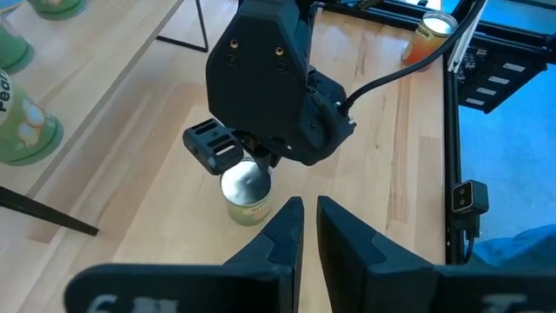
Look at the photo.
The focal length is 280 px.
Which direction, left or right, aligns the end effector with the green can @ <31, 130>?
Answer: left
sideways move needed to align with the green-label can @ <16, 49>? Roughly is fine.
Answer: left: 13 inches
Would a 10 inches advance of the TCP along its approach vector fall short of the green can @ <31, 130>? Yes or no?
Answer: no
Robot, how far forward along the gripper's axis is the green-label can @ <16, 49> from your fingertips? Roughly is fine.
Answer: 11 inches
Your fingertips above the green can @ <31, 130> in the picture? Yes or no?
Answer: no
